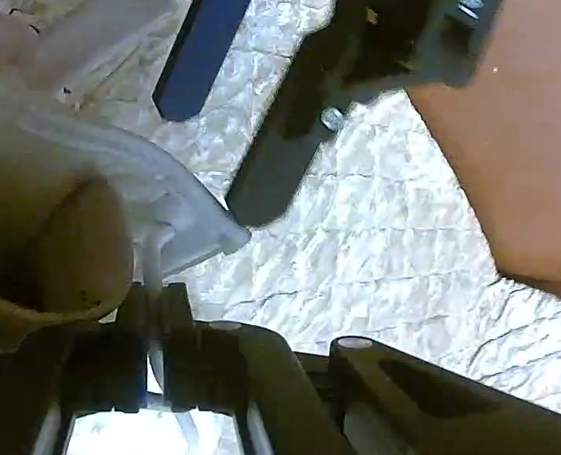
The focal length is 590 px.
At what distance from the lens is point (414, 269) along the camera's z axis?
1.967 ft

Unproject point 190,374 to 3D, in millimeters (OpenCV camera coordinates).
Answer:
(-16, 26, 104)

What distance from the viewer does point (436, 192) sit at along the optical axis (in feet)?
2.015

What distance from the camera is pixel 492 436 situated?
0.228 ft

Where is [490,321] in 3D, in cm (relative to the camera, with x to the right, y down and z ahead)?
(27.0, 12.0, 72.1)

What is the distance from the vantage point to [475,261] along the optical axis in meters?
0.678

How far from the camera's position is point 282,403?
80mm

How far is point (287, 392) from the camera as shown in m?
0.083

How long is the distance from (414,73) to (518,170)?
585mm

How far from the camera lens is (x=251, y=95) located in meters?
0.456

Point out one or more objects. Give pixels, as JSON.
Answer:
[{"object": "white lace", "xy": [155, 250]}]

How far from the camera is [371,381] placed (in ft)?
0.283
